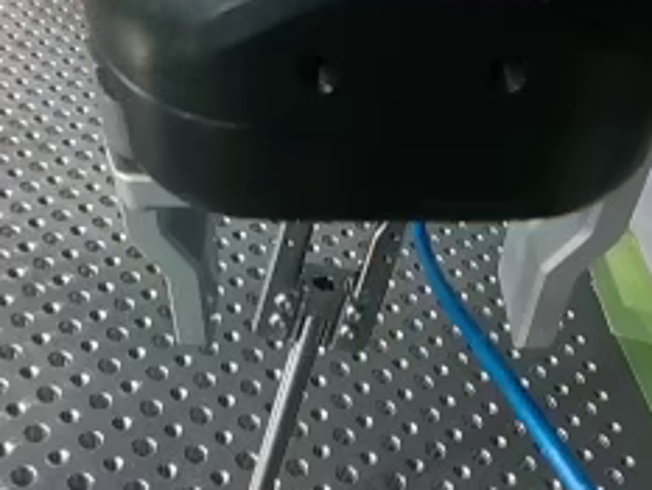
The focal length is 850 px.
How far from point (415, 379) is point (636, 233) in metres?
0.239

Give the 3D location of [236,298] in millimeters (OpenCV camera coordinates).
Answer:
(-43, 25, 405)

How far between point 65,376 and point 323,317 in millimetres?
157

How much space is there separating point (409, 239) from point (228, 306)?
0.411 ft

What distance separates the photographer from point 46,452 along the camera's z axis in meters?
0.307

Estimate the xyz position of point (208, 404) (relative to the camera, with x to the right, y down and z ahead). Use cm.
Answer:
(-4.8, 6.6, 34.5)

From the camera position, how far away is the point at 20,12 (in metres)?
0.601

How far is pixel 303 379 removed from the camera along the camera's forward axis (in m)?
0.242

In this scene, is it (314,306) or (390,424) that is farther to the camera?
(390,424)

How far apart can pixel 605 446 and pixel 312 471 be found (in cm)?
14.3

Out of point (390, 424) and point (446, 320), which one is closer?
point (390, 424)

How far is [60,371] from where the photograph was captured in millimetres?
341

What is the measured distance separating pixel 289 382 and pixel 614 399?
8.97 inches

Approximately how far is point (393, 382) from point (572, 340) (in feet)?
0.371

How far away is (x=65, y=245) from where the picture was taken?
406 millimetres

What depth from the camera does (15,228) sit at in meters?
0.408

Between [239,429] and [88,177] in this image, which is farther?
[88,177]

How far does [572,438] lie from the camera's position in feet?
1.252

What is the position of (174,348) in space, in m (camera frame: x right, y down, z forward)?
(-0.066, 0.045, 0.367)

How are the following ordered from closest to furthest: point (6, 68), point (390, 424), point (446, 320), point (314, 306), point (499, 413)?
point (314, 306) < point (390, 424) < point (499, 413) < point (446, 320) < point (6, 68)

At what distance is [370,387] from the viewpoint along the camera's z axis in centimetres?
37.6

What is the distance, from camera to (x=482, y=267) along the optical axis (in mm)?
477

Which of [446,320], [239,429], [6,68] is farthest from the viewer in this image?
[6,68]
